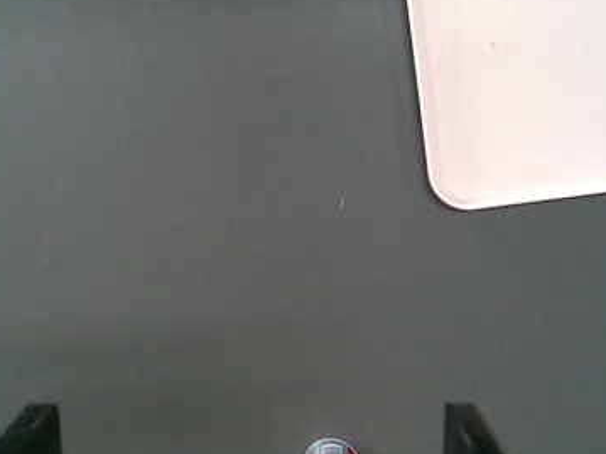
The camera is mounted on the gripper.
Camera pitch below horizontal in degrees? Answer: 81
